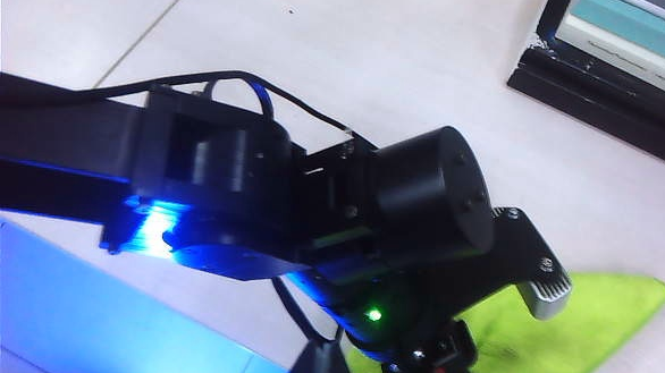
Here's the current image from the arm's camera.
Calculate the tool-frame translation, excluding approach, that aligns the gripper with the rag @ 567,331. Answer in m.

It's 0.156 m right and 0.245 m down.

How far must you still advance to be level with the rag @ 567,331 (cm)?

Roughly 20.5 cm.

